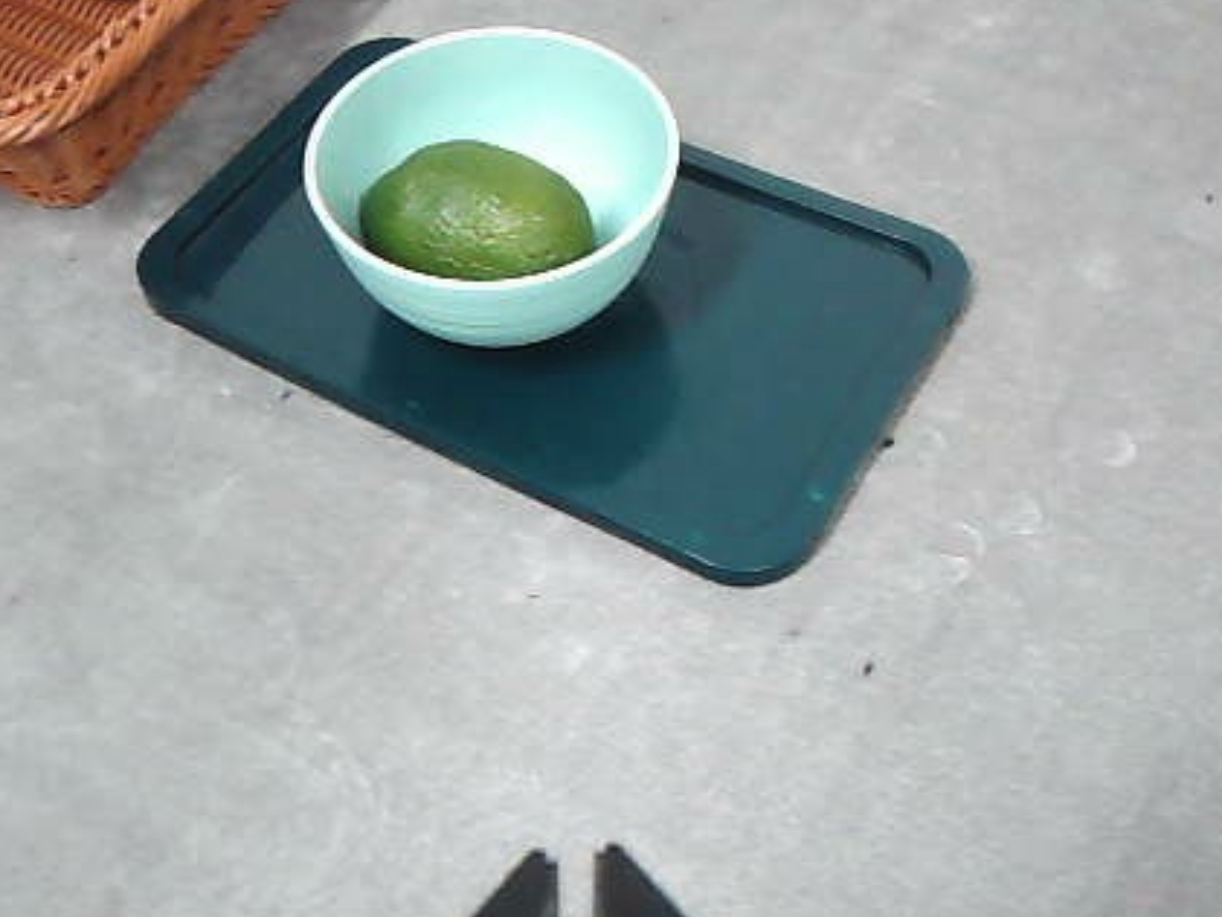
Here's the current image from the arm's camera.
### Guess how far the teal bowl is from the lens. Answer in inches.
17.9 in.

### Guess how far the dark tray is from the lens. Answer in inches.
16.9 in.

### Measure the width of the teal bowl from the image. Answer in inches.
4.6 in.

